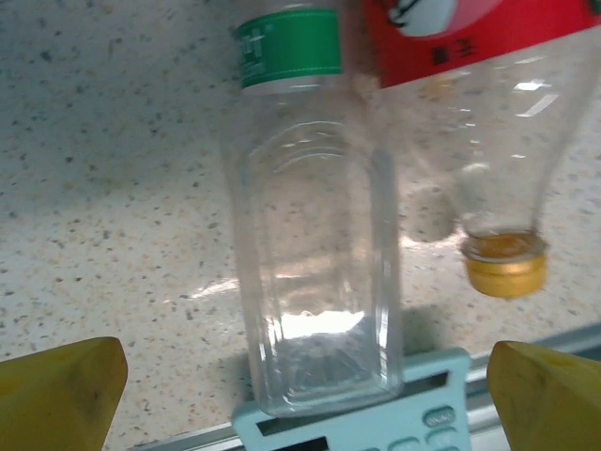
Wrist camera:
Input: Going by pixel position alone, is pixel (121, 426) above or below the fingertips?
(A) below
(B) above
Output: (A) below
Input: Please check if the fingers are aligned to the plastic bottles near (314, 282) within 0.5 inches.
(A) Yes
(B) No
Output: (B) No
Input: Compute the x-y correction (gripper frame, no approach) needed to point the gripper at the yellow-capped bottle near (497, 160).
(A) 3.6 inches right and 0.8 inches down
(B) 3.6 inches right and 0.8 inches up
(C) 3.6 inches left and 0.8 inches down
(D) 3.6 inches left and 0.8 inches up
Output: (B) 3.6 inches right and 0.8 inches up
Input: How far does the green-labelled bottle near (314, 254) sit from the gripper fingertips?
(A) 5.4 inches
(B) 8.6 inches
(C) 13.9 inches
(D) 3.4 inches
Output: (D) 3.4 inches
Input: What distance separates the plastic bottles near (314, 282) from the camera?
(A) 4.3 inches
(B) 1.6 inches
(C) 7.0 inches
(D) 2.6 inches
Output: (C) 7.0 inches
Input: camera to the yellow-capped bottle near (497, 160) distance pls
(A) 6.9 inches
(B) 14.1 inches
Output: (A) 6.9 inches
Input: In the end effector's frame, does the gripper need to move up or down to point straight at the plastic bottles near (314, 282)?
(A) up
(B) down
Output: (B) down
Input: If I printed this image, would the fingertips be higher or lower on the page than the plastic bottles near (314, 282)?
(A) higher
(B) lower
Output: (B) lower
